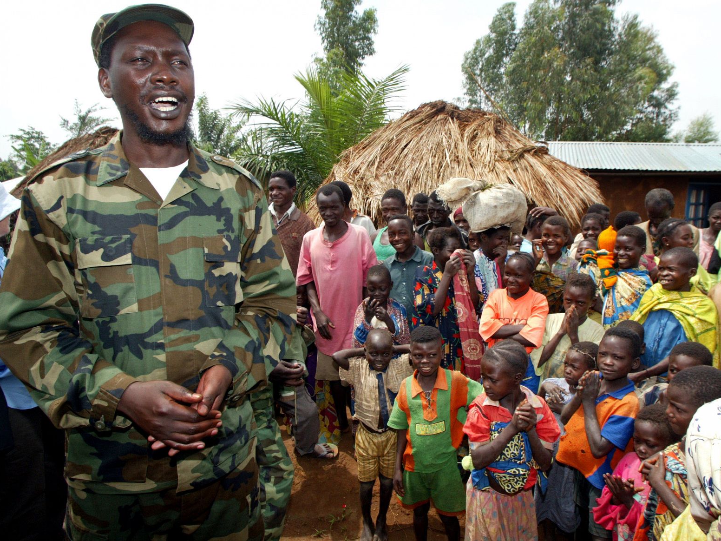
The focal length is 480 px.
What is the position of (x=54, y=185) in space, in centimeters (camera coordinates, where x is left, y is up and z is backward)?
(92, 26, -143)

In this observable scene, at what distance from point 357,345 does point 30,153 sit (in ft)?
23.0

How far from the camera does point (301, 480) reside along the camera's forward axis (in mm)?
3770

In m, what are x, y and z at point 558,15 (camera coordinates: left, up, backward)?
(-9.49, 12.22, -22.89)

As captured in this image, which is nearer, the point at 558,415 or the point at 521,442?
the point at 521,442

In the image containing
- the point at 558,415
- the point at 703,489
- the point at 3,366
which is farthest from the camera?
the point at 558,415

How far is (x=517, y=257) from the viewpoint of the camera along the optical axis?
3312mm

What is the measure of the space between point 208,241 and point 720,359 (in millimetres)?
3310

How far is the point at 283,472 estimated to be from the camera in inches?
78.6

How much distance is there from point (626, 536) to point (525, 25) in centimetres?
2783

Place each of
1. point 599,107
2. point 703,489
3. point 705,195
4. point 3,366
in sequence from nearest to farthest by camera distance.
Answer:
point 703,489 < point 3,366 < point 705,195 < point 599,107

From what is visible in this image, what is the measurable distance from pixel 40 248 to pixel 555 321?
3.00 meters

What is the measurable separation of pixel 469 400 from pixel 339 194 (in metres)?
1.86

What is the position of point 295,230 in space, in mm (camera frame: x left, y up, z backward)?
(621, 384, -4583)

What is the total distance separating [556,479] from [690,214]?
12.9 meters

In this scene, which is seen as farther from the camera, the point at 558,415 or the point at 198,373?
the point at 558,415

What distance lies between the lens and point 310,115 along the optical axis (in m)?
8.81

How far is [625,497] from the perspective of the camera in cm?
235

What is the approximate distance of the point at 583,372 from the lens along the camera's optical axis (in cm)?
277

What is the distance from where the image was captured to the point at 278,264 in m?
1.72

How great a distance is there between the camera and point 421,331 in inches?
110

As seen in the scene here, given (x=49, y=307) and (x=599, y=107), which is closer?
(x=49, y=307)

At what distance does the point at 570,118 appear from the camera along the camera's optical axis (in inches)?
916
